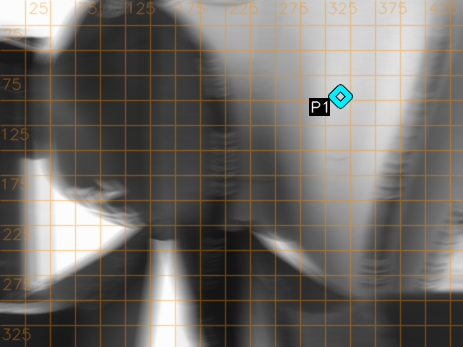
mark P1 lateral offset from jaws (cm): 4 to the right
